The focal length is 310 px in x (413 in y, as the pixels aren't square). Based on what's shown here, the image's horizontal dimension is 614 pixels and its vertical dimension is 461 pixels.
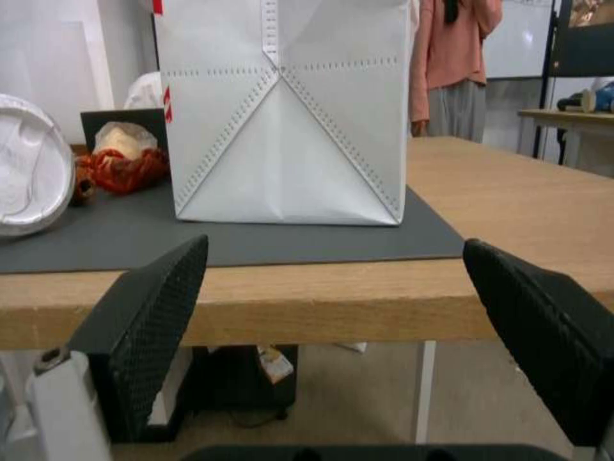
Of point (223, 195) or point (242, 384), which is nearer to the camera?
point (223, 195)

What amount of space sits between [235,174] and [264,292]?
118 millimetres

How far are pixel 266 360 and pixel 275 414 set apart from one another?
0.15 meters

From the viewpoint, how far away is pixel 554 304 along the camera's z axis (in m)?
0.08

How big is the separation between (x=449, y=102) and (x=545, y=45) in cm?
165.2

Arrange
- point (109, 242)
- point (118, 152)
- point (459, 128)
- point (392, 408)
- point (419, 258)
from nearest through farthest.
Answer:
point (419, 258), point (109, 242), point (118, 152), point (392, 408), point (459, 128)

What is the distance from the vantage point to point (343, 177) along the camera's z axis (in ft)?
0.76

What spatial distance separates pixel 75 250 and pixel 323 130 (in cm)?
18.4

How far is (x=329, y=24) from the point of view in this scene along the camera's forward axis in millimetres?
212

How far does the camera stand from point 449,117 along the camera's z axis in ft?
4.43

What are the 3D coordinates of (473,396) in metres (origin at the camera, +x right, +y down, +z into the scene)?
(0.595, 0.443, 1.115)

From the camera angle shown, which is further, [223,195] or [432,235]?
[223,195]

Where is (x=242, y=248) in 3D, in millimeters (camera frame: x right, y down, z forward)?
(-43, 8, 202)

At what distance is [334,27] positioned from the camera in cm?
21.1

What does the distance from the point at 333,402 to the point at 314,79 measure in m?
1.07

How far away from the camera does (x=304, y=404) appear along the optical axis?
1134mm

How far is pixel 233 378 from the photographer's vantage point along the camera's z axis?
1.14m

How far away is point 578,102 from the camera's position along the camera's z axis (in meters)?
1.15

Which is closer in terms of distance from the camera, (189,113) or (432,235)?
(432,235)

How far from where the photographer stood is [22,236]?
247 mm

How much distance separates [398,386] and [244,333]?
1175 mm

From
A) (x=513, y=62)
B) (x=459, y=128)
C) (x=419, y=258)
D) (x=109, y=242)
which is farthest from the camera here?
(x=513, y=62)

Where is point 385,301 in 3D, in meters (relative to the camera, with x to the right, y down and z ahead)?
(0.035, 0.024, 0.143)
